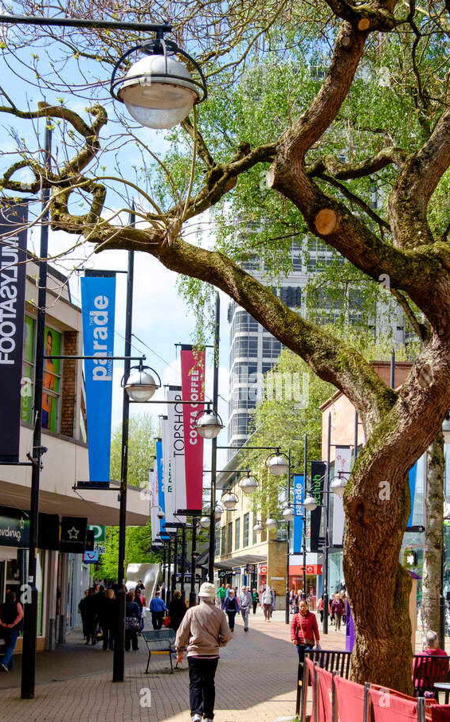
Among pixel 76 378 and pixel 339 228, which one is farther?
pixel 76 378

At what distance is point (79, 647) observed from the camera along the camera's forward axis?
32268 millimetres

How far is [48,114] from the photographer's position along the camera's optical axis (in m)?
11.1

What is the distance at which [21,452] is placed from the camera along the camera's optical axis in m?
20.9

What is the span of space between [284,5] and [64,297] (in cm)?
1587

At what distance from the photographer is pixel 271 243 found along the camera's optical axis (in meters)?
17.7

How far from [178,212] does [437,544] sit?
8832mm

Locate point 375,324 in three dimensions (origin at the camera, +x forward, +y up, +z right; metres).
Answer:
(25.73, 0.87, 3.58)

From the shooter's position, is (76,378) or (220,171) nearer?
(220,171)

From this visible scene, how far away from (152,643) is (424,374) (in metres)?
16.7

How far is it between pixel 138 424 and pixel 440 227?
59.8 metres

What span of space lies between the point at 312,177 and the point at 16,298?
6282mm

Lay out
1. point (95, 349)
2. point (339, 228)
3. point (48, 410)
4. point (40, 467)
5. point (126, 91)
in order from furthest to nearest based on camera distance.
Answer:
point (48, 410)
point (95, 349)
point (40, 467)
point (339, 228)
point (126, 91)

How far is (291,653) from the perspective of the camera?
30.4 meters

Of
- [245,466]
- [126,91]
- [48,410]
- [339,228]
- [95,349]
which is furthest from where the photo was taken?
[245,466]

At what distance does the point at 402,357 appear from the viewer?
2343 inches

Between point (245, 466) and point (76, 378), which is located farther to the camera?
point (245, 466)

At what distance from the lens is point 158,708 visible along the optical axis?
1586 centimetres

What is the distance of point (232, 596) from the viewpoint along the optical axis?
42201 mm

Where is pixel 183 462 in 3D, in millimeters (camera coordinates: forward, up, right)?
(27658, -2586, -1059)

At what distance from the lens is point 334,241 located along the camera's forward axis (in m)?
10.1

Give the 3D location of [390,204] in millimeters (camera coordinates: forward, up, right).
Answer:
(11427, 1643, 1739)

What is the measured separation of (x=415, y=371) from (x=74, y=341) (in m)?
19.2
